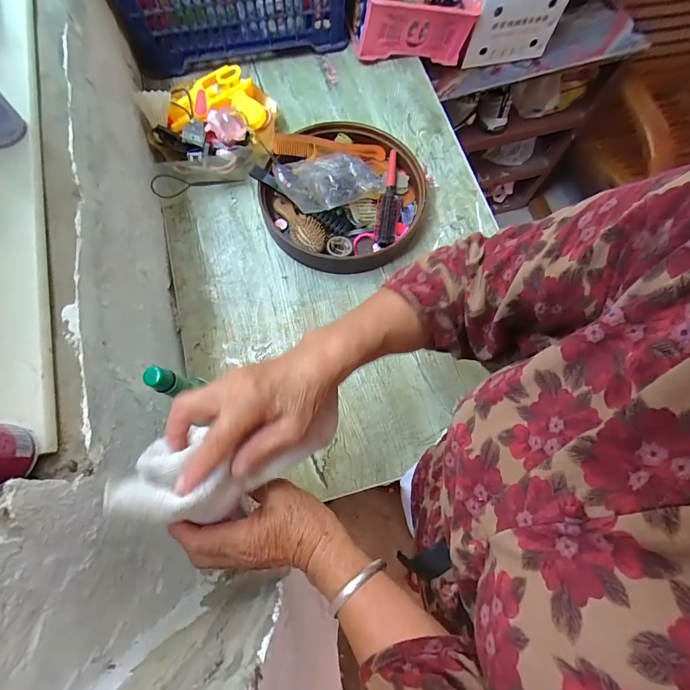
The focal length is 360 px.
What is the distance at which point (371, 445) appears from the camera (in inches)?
22.39

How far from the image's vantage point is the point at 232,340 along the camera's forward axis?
61.0cm

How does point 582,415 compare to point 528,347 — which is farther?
point 528,347

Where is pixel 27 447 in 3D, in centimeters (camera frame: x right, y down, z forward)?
(-25.5, 8.2, 29.3)

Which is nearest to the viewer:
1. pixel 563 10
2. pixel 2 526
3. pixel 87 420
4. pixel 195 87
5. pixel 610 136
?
pixel 2 526

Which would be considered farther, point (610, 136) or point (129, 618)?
point (610, 136)

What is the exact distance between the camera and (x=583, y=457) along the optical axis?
0.676 feet

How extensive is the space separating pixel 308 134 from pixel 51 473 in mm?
633

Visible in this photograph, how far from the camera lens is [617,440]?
19.4 centimetres

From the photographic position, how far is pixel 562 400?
246 millimetres

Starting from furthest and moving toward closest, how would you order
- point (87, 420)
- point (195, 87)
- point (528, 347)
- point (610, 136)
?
point (610, 136)
point (195, 87)
point (528, 347)
point (87, 420)

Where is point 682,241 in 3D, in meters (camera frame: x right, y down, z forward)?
(0.190, -0.058, 0.205)

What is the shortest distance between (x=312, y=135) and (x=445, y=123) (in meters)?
0.288

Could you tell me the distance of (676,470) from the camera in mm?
171

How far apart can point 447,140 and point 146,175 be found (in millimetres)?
570

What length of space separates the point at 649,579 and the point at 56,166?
0.579 m

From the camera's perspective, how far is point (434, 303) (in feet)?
1.142

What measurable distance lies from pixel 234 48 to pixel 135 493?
0.822 meters

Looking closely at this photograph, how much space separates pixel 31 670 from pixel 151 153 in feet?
2.385

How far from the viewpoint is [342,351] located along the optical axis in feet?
1.013

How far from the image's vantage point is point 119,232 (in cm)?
47.0

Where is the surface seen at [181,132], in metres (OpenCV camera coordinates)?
(-0.294, -0.382, 0.657)

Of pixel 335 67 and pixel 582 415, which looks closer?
pixel 582 415
